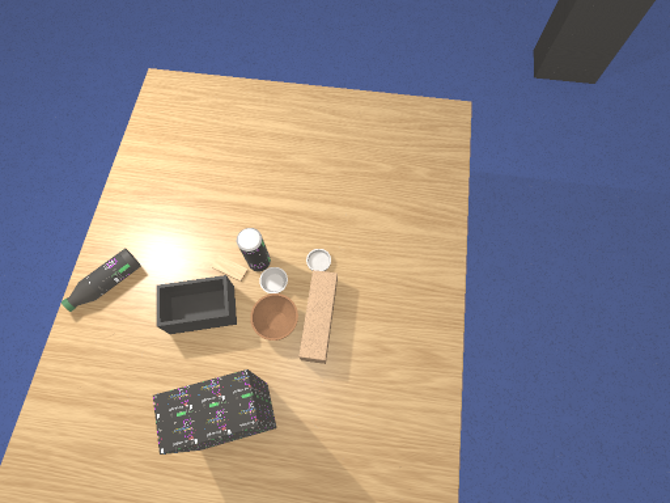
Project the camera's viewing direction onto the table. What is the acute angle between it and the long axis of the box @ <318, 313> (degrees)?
9
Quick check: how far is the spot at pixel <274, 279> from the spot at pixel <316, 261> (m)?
0.105
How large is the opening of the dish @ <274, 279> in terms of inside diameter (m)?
0.057
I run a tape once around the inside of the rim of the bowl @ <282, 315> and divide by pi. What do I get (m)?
0.092
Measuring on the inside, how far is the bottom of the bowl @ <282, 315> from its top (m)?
0.041
